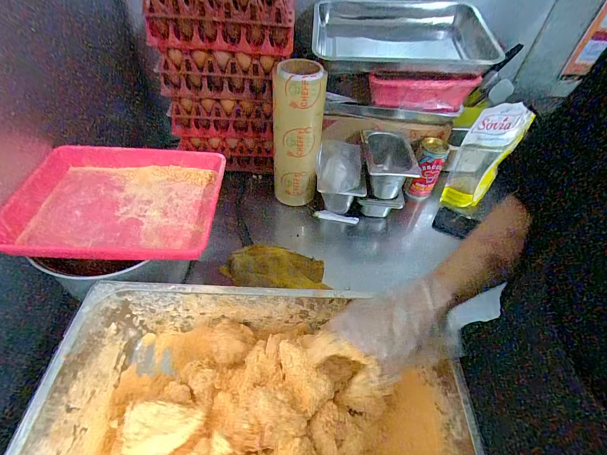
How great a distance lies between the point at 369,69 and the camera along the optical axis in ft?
2.208

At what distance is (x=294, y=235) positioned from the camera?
798 millimetres

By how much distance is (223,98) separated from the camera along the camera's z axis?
27.57 inches

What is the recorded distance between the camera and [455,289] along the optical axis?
372 millimetres

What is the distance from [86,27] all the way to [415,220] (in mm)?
860

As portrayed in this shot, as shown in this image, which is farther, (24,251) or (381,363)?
(24,251)

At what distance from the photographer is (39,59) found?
650 millimetres

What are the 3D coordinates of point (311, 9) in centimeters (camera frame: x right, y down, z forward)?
(2.4, -62.4, 89.5)

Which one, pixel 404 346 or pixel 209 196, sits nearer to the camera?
pixel 404 346

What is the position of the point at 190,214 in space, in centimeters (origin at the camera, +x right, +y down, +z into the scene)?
(-19.9, -2.2, 55.0)

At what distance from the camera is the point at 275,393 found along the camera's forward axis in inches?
16.20

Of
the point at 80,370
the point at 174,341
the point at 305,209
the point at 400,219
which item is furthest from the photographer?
the point at 400,219

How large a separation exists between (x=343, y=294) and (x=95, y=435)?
0.404m

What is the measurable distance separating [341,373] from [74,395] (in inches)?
14.47

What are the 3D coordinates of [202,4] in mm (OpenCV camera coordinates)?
(-190, -418, 586)

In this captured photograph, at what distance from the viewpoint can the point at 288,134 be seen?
64.4 centimetres

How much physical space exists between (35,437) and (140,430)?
108 mm

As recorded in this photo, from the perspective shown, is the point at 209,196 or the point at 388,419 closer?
the point at 388,419

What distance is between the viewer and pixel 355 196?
702mm

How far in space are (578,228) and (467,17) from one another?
0.655 m

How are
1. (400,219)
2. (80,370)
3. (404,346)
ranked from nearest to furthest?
(404,346) → (80,370) → (400,219)

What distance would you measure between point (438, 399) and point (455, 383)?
0.053 m

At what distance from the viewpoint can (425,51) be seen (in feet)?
2.722
